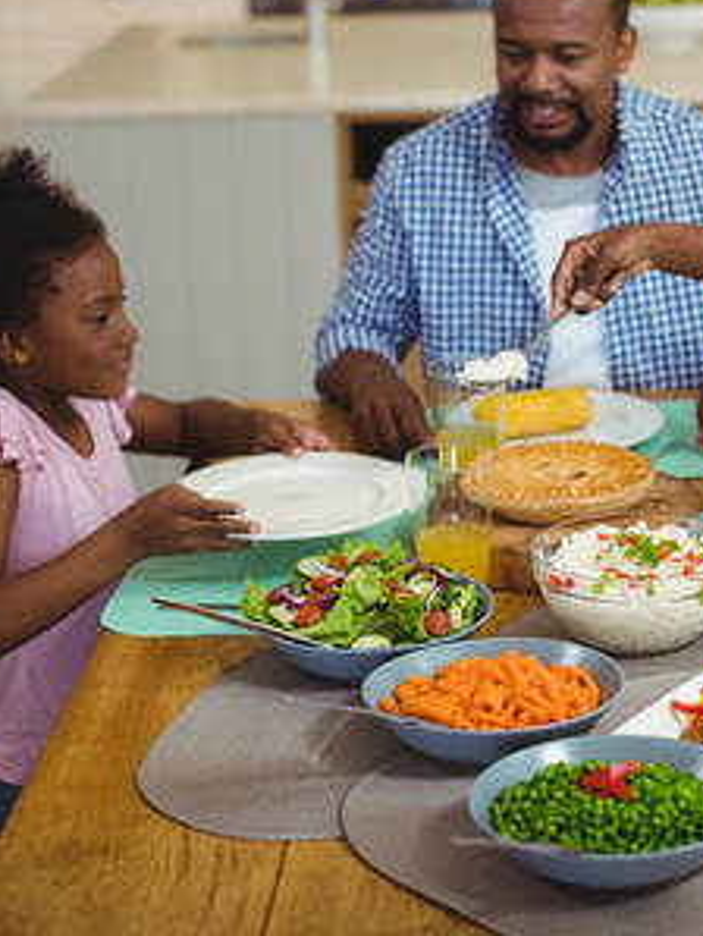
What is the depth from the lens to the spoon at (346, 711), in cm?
145.9
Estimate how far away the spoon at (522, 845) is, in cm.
123.2
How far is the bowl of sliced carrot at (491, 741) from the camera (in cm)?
144.0
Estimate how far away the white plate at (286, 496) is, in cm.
197.2
